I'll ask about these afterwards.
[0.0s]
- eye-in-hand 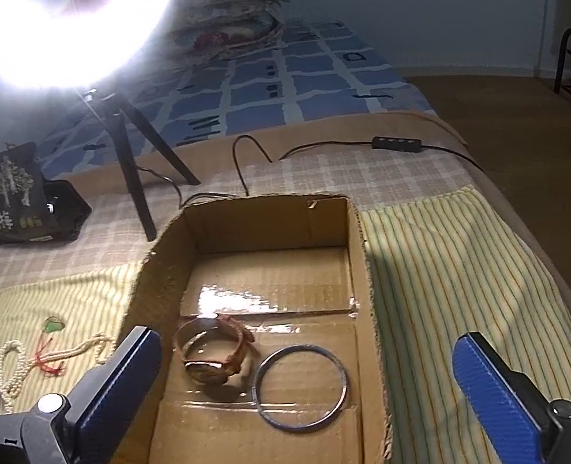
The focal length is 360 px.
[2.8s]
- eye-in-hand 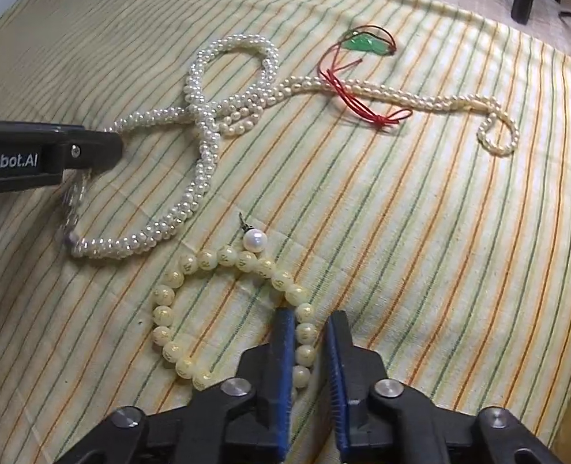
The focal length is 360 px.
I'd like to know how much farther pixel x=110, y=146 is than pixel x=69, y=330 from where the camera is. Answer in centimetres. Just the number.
2.8
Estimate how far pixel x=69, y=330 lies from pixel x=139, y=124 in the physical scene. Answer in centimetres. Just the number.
10.4
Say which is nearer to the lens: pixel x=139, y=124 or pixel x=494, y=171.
pixel x=494, y=171
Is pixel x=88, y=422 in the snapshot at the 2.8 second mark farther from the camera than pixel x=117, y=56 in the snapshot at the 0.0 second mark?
Nope
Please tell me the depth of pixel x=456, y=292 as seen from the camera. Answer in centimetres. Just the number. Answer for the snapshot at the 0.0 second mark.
27.7
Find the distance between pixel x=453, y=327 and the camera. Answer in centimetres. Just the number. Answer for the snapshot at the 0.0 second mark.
25.5
